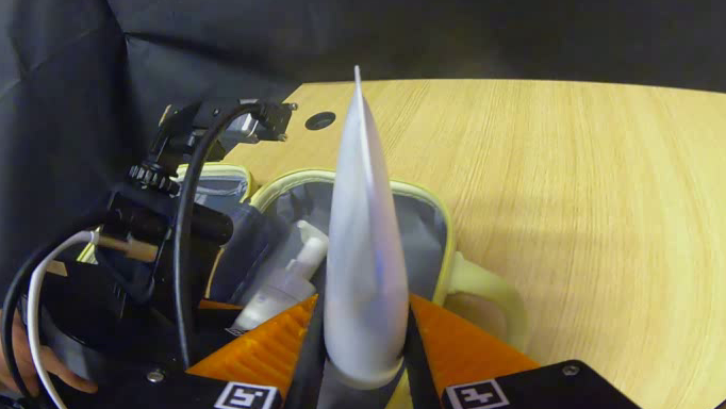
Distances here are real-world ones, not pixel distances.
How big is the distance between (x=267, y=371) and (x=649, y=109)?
528 millimetres

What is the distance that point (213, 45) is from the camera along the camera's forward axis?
1.877 ft

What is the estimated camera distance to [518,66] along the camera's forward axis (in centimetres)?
41.2

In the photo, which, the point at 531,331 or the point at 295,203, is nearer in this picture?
the point at 531,331

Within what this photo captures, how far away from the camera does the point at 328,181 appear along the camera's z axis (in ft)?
1.106

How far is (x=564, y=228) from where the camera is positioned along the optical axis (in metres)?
0.292

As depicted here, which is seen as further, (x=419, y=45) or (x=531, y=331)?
(x=419, y=45)

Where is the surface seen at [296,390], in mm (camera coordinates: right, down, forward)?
(-18, 61, 84)

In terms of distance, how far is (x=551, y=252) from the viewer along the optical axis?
0.281m

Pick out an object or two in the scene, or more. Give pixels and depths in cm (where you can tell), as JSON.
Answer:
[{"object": "wooden table", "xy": [629, 214], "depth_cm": 26.9}, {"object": "pale tube", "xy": [365, 235]}]

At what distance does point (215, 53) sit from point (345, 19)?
32.6cm

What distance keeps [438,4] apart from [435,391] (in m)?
0.456

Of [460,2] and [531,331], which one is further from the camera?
[460,2]

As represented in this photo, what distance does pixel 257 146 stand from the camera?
553 millimetres

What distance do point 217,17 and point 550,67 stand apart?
574mm

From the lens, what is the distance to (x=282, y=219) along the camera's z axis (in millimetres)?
352

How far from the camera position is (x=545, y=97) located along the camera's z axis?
1.380 ft

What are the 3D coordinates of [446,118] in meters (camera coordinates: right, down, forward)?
(0.119, -0.134, 0.458)
